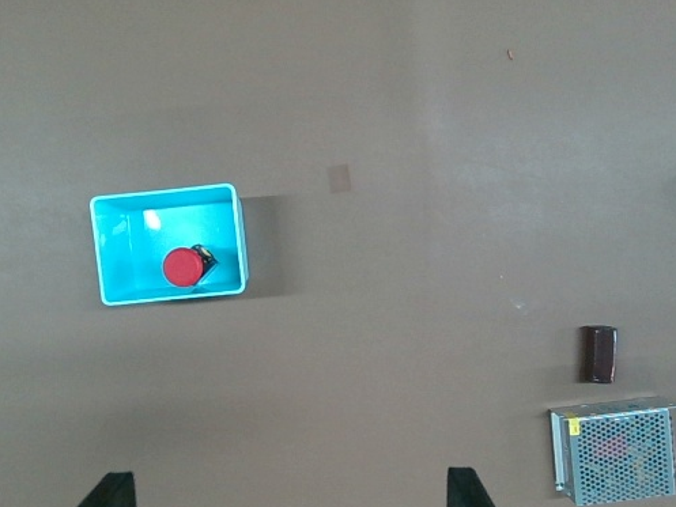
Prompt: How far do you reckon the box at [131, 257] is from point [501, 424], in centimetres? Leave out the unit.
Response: 45.7

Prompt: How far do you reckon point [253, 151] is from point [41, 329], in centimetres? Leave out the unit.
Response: 31.4

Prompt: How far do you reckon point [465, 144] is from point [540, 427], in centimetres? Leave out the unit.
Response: 33.0

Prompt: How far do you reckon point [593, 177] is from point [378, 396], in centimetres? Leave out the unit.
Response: 34.1

